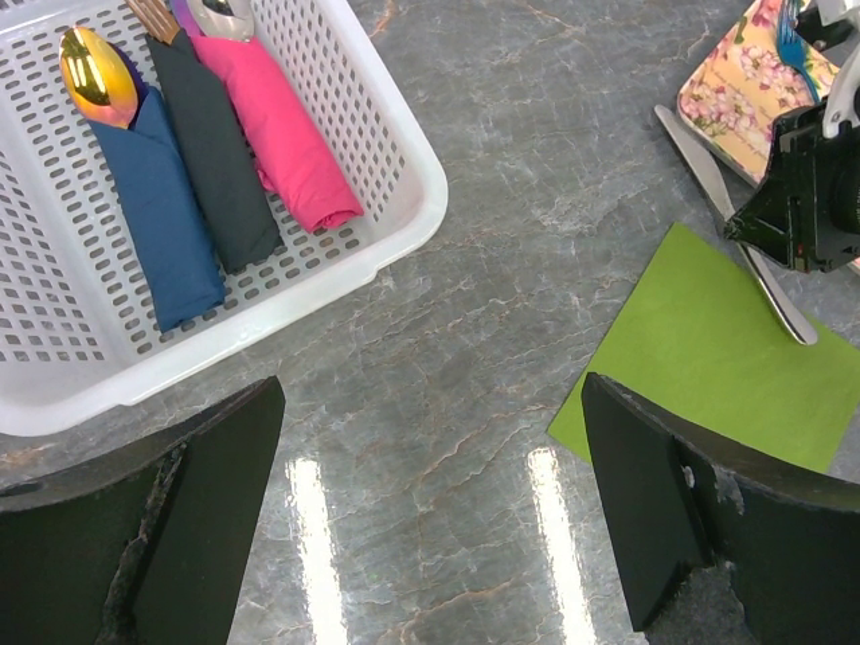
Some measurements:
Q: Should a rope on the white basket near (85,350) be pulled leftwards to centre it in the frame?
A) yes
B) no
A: B
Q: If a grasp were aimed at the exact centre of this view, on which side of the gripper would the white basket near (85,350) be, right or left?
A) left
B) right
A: A
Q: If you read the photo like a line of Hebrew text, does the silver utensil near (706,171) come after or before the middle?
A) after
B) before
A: B
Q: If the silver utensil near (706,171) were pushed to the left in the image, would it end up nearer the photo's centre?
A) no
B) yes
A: B
